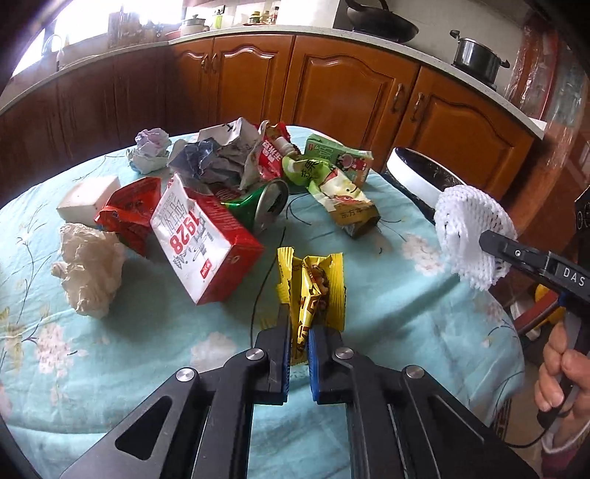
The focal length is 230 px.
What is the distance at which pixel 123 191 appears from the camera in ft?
0.476

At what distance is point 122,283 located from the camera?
5.51 inches

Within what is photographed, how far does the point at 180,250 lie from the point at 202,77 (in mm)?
1197

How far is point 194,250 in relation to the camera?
13.4 cm

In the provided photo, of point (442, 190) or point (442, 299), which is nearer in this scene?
point (442, 299)

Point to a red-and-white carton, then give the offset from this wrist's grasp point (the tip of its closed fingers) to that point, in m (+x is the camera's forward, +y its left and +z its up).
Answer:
[207, 240], offset (-0.001, 0.054, 0.042)

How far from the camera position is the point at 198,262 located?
13.1cm

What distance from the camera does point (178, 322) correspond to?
0.438ft

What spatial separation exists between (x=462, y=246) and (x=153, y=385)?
23.1 cm

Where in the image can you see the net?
[468, 228]

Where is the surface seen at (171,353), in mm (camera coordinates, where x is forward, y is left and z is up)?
(118, 79, -63)

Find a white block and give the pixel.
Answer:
(89,199)

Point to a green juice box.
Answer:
[339, 155]

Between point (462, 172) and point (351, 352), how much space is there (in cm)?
83.3

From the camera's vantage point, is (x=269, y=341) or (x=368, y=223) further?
(x=368, y=223)

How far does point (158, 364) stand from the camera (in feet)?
0.360

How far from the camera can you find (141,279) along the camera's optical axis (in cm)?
14.7

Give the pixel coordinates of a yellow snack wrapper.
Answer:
[315, 290]

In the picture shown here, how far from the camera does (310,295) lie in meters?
0.109

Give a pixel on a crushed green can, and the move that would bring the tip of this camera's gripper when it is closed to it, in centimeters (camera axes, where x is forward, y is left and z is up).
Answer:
(266, 203), offset (4.2, 2.4, 7.3)

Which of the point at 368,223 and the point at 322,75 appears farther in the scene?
the point at 322,75

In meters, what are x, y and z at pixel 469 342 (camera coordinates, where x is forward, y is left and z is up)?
(0.154, -0.156, -0.082)

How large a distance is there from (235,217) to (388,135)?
0.733 metres
